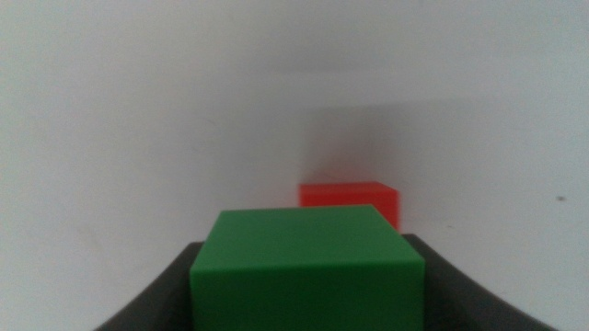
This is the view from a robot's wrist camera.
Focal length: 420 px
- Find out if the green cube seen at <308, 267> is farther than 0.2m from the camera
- no
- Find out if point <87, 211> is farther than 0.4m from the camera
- no
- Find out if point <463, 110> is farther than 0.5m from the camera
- no
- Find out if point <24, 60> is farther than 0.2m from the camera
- yes
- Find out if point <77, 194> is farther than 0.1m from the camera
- yes
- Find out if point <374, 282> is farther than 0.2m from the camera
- no
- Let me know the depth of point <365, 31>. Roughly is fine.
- 0.25m
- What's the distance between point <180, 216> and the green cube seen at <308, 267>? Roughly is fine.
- 0.17m
